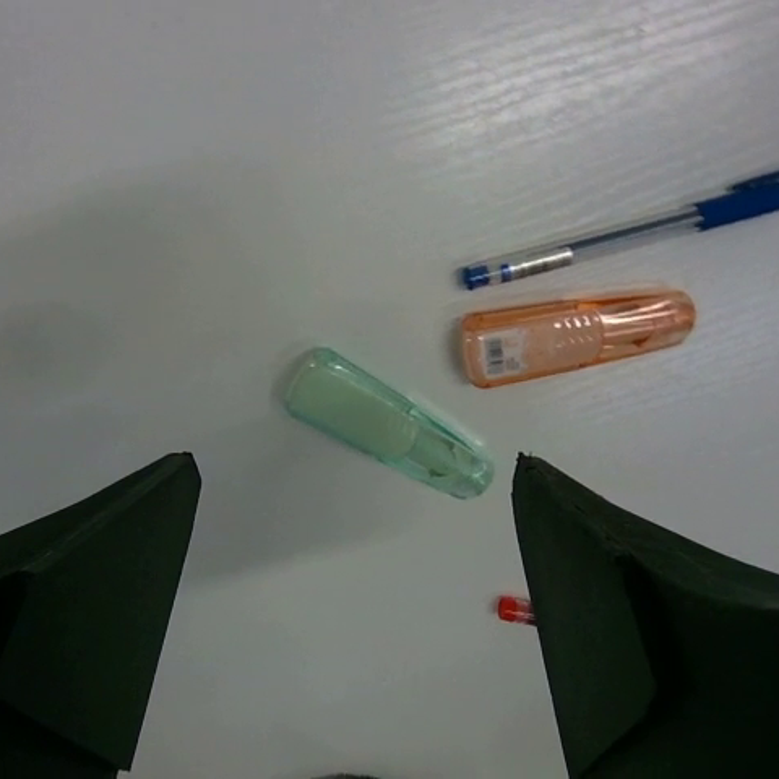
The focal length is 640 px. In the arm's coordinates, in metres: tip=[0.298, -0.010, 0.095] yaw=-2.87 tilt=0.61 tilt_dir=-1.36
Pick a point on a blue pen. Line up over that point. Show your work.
Blue pen: at (758, 195)
Where the gripper would land: (348, 381)
Offset right in the picture ≈ 0.141 m
Offset up in the picture ≈ 0.063 m
Picture right, in the arm's axes = (cos(yaw), sin(yaw)) = (cos(-2.87), sin(-2.87)) = (-0.963, -0.268)
Picture up, in the arm's axes = (-sin(yaw), cos(yaw)) = (0.268, -0.963)
Move = offset right × picture right + offset up × picture up = 0.141 × (-0.963, -0.268) + 0.063 × (0.268, -0.963) = (-0.119, -0.098) m
Goal = tip + move = (0.298, -0.010) + (-0.119, -0.098) = (0.179, -0.108) m
Distance to move = √((-0.119)² + (-0.098)²) = 0.154 m
Already lined up (within 0.02 m)? 0.154 ≥ 0.02, so no
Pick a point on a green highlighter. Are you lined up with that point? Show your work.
Green highlighter: at (333, 396)
Where the gripper would land: (348, 381)
Offset right in the picture ≈ -0.005 m
Offset up in the picture ≈ -0.006 m
Picture right, in the arm's axes = (cos(yaw), sin(yaw)) = (cos(-2.87), sin(-2.87)) = (-0.963, -0.268)
Picture up, in the arm's axes = (-sin(yaw), cos(yaw)) = (0.268, -0.963)
Move = offset right × picture right + offset up × picture up = -0.005 × (-0.963, -0.268) + (-0.006) × (0.268, -0.963) = (0.003, 0.007) m
Goal = tip + move = (0.298, -0.010) + (0.003, 0.007) = (0.301, -0.003) m
Distance to move = √(0.003² + 0.007²) = 0.008 m
Lined up (within 0.02 m)? 0.008 < 0.02, so yes
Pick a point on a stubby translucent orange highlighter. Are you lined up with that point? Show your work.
Stubby translucent orange highlighter: at (542, 340)
Where the gripper would land: (348, 381)
Offset right in the picture ≈ 0.069 m
Offset up in the picture ≈ 0.015 m
Picture right, in the arm's axes = (cos(yaw), sin(yaw)) = (cos(-2.87), sin(-2.87)) = (-0.963, -0.268)
Picture up, in the arm's axes = (-sin(yaw), cos(yaw)) = (0.268, -0.963)
Move = offset right × picture right + offset up × picture up = 0.069 × (-0.963, -0.268) + 0.015 × (0.268, -0.963) = (-0.062, -0.033) m
Goal = tip + move = (0.298, -0.010) + (-0.062, -0.033) = (0.236, -0.043) m
Distance to move = √((-0.062)² + (-0.033)²) = 0.070 m
Lined up (within 0.02 m)? 0.070 ≥ 0.02, so no
